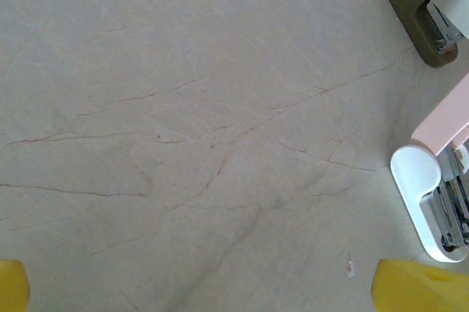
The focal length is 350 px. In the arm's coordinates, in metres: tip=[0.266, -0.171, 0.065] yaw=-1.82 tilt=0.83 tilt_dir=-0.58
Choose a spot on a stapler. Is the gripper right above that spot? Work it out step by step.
Stapler: at (456, 116)
Where the gripper would land: (157, 273)
Error right in the picture ~ 0.126 m
Error up in the picture ~ 0.066 m
Picture right, in the arm's axes = (cos(yaw), sin(yaw)) = (cos(-1.82), sin(-1.82)) = (-0.247, -0.969)
Picture up, in the arm's axes = (-sin(yaw), cos(yaw)) = (0.969, -0.247)
Move = error right * picture right + error up * picture up = 0.126 * (-0.247, -0.969) + 0.066 * (0.969, -0.247) = (0.033, -0.138) m
Goal = tip + move = (0.266, -0.171) + (0.033, -0.138) = (0.299, -0.309) m
Distance to move = sqrt(0.033**2 + (-0.138)**2) = 0.142 m
Lined up (within 0.02 m)? 0.142 >= 0.02, so no
